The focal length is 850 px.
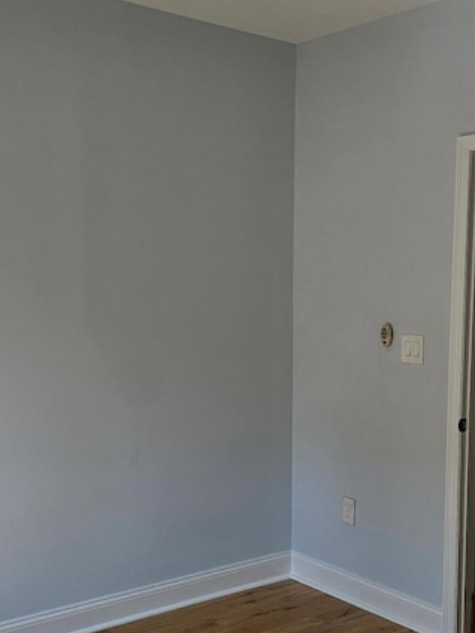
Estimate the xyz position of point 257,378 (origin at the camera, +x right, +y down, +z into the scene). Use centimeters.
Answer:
(10, 30, 414)

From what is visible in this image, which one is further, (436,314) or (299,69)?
(299,69)

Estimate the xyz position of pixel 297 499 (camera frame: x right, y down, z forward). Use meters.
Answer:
(0.31, 0.93, 4.25)

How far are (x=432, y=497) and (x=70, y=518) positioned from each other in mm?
1518

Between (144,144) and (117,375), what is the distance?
0.99 m

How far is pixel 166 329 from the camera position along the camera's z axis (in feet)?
12.5

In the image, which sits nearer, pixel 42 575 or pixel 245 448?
pixel 42 575

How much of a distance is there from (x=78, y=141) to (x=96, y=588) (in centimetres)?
188

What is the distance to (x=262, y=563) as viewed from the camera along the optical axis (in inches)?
164

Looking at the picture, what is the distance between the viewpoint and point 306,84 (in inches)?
164

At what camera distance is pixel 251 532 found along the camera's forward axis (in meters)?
4.14

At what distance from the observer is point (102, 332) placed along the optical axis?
3.62 m

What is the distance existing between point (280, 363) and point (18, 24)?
1894 millimetres

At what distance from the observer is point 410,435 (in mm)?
3628

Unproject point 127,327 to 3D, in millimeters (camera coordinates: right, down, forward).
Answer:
(-466, 51, 3693)

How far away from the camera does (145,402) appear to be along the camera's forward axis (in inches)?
148

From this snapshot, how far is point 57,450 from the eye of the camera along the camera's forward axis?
3511 mm

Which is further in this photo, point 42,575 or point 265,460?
point 265,460

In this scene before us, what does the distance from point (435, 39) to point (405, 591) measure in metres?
2.36

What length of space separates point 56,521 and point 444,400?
1677 mm

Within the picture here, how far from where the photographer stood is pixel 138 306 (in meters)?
3.72
